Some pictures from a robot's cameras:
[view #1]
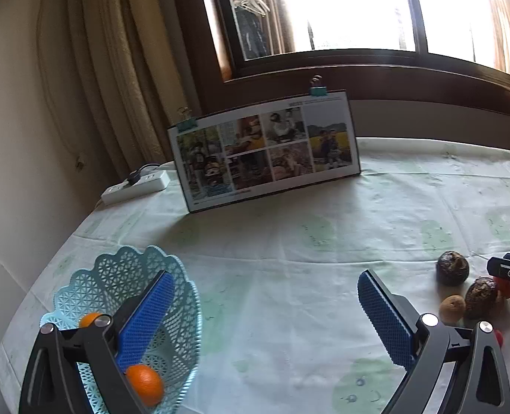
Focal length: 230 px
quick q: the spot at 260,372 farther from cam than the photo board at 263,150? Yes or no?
No.
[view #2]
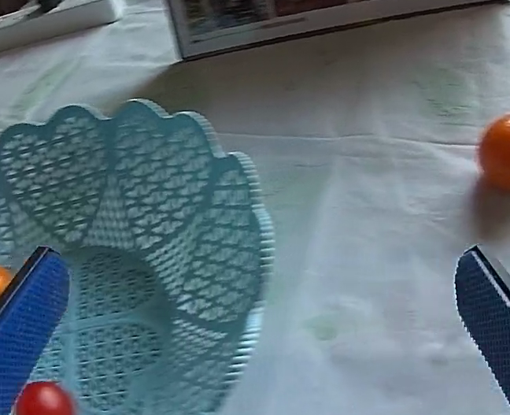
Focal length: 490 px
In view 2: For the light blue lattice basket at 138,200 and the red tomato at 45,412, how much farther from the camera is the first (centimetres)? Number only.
8.2
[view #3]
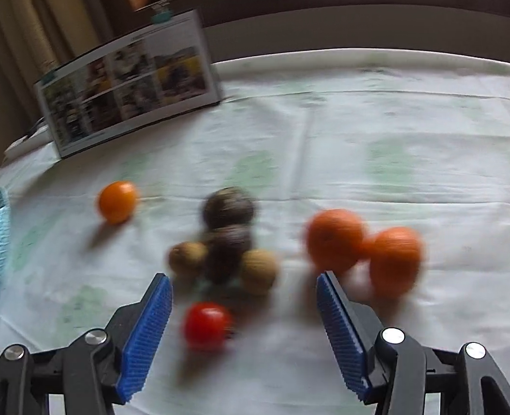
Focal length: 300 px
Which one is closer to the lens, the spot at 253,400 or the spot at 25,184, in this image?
spot at 253,400
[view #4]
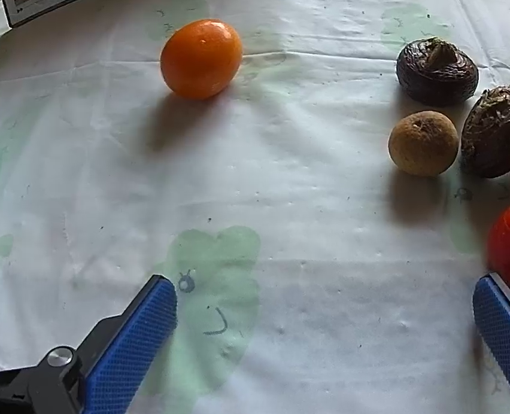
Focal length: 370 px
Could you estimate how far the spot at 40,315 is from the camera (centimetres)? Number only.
12.8
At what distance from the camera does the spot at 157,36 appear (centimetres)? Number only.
21.2
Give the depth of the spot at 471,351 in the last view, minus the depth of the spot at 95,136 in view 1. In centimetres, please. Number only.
-60.6
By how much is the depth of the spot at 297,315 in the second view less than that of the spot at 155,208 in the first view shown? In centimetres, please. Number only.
20.1
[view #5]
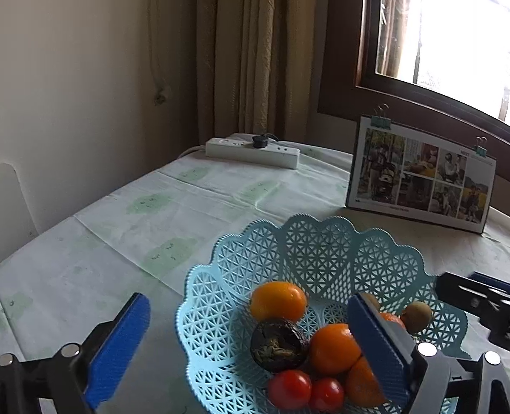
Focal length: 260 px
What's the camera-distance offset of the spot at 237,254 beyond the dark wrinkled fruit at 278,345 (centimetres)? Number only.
6.4
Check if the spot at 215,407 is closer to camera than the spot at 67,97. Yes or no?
Yes.
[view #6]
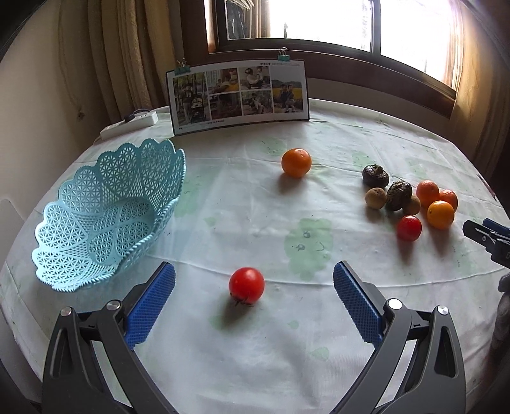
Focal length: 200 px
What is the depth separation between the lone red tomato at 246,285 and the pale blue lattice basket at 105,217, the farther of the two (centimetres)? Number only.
7.5
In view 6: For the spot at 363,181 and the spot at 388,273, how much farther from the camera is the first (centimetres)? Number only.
9.3
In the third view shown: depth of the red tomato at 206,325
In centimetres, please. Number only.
14.8
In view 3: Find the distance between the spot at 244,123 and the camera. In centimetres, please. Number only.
33.6
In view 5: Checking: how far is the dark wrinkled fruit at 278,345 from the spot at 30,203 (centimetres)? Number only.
63.6
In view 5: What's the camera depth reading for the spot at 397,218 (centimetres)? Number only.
37.5
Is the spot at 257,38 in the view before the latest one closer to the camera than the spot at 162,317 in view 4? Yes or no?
No.
